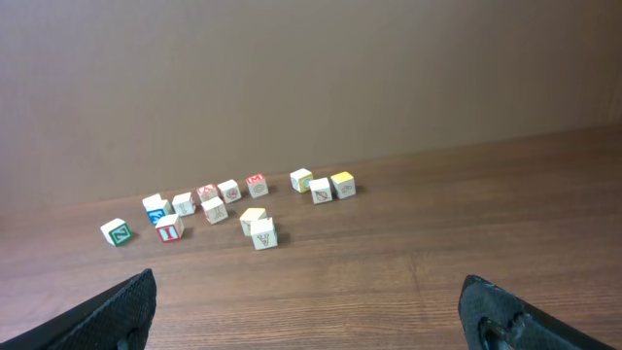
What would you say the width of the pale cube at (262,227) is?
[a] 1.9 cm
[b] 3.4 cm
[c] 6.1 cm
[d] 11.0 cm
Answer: [b] 3.4 cm
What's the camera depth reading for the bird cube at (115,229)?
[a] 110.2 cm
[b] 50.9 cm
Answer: [b] 50.9 cm
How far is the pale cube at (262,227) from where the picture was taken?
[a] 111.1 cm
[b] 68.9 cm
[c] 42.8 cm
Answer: [c] 42.8 cm
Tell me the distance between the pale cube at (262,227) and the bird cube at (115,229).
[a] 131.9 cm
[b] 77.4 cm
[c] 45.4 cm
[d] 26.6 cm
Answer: [d] 26.6 cm
